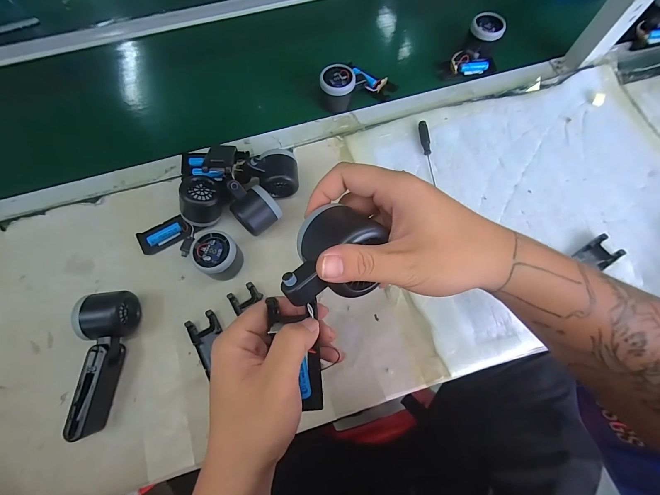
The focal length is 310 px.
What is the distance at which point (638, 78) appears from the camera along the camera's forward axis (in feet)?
1.782

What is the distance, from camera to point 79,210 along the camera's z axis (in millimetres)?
467

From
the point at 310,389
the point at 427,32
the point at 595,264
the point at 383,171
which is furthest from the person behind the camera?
the point at 427,32

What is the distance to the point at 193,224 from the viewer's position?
455 mm

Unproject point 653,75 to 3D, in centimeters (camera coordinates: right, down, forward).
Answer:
(57.5, -30.5, 54.4)

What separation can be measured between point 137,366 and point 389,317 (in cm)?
33.8

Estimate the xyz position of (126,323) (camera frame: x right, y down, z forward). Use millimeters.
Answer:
(-260, 97, 390)

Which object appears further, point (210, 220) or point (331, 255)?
point (210, 220)

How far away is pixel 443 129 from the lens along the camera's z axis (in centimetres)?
51.3

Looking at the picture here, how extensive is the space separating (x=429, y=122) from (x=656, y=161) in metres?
0.360

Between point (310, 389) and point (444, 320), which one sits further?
point (444, 320)

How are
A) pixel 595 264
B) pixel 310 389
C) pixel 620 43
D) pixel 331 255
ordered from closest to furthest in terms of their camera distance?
pixel 331 255
pixel 310 389
pixel 595 264
pixel 620 43

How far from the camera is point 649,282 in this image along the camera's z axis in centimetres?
42.7

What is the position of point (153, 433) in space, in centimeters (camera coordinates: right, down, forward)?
(-22.0, 23.1, 38.1)

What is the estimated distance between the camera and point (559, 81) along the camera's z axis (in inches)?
21.48

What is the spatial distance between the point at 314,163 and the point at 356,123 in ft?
0.331

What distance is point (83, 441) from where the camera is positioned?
372 millimetres

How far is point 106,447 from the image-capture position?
14.68 inches

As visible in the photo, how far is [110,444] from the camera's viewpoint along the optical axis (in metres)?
0.375

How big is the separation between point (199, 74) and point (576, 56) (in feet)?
4.439

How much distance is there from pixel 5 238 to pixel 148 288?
0.234m

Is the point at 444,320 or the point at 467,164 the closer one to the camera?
the point at 444,320

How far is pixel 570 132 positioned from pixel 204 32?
1.323 meters
